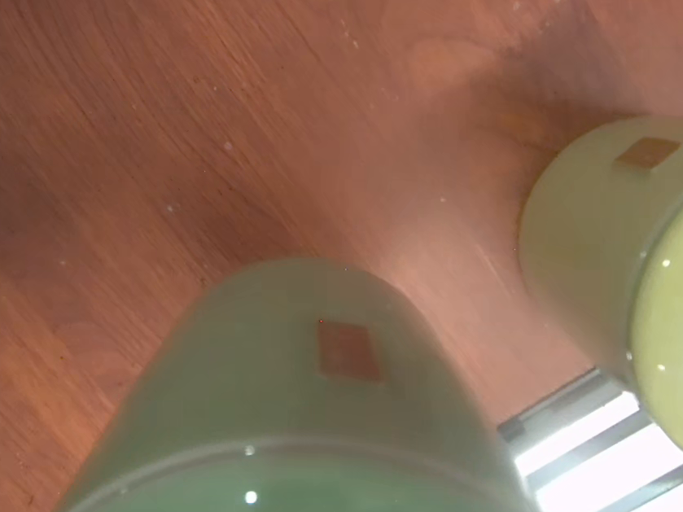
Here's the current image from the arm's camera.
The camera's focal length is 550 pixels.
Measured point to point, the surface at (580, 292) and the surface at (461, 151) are 0.069 m apart.
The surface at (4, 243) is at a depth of 0.208 m.
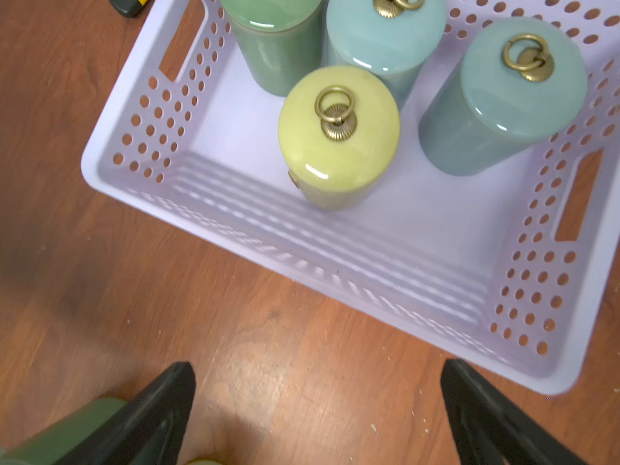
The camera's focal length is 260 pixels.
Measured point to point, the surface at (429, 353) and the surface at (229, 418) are 0.187 m apart.
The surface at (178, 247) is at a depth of 0.253 m.
